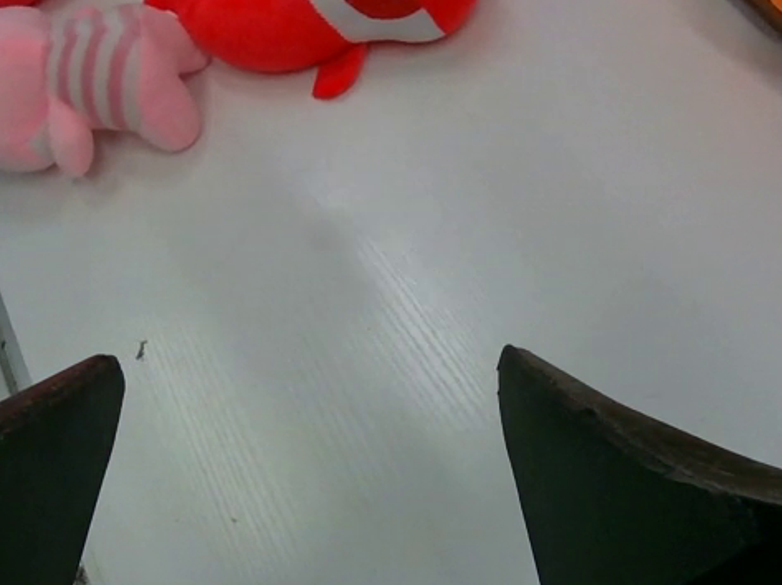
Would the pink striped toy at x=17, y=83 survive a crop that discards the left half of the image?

no

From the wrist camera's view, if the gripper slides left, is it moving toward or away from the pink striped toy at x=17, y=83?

toward

